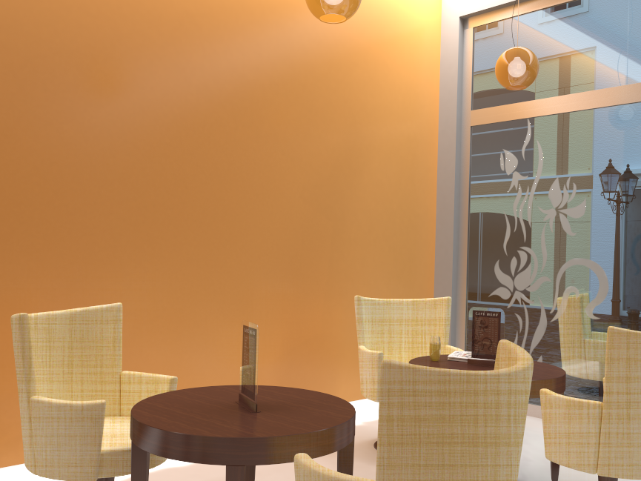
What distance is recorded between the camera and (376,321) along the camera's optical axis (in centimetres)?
471

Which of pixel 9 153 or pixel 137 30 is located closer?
pixel 9 153

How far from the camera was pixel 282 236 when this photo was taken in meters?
4.85

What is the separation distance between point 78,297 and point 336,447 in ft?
6.88

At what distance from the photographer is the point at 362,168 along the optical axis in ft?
17.8

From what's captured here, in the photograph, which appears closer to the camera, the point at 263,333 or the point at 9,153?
the point at 9,153

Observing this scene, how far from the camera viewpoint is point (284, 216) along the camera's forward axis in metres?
4.86

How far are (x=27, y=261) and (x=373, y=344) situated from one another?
2.34 m

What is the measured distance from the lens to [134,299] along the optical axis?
4.04 metres

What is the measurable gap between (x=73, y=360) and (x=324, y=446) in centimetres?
151

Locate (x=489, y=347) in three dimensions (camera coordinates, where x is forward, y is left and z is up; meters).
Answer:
(3.76, -0.97, -0.62)

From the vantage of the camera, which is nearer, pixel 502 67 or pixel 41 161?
pixel 41 161

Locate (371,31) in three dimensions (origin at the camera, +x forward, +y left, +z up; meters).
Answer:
(5.51, -0.43, 1.74)

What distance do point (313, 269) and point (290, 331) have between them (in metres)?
0.52

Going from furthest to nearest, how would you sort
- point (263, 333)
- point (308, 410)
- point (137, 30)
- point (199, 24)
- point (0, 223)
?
1. point (263, 333)
2. point (199, 24)
3. point (137, 30)
4. point (0, 223)
5. point (308, 410)

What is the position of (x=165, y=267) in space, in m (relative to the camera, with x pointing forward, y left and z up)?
(4.19, 0.99, -0.17)

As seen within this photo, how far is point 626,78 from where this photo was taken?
4.99 m

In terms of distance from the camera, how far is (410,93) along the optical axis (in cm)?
586

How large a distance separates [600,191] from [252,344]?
3600 mm

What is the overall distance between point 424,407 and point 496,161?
4.41 metres

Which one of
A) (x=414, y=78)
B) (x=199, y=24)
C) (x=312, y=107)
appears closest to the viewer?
(x=199, y=24)

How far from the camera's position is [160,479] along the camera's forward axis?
368 centimetres

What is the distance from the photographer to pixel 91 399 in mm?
3220
